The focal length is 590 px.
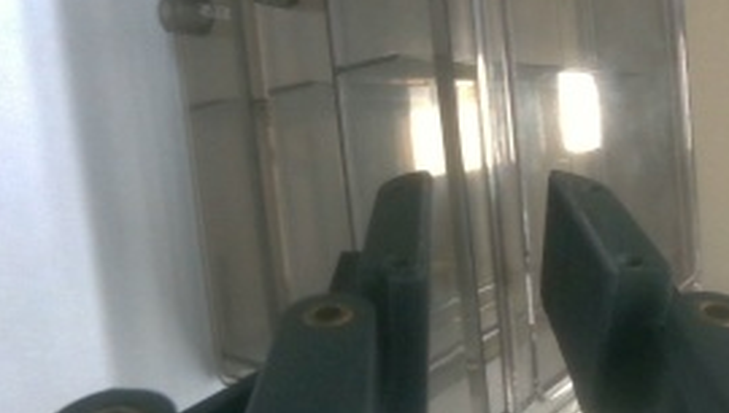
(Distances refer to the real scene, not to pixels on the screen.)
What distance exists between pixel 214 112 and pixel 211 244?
38 millimetres

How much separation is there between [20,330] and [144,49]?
7.9 centimetres

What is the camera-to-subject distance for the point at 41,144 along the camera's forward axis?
15.3cm

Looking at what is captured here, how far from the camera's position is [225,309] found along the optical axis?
0.178m

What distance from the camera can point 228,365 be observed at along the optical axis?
183mm

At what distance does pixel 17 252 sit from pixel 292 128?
7.3cm

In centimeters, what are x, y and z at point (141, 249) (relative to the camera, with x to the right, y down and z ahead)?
(-6.1, 1.2, 17.1)

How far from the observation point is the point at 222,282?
0.177 metres

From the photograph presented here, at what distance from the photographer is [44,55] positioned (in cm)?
15.4

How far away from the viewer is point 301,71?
0.421 ft

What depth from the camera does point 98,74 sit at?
0.162 m

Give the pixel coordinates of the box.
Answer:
(311, 128)

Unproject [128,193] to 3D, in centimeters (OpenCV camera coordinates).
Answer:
(-6.3, -0.4, 16.8)

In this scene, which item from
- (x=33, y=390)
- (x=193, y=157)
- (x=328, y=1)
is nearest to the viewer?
(x=328, y=1)

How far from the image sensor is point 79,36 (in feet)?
0.521

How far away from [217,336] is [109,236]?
0.141 feet

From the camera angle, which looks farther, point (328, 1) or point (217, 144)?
point (217, 144)
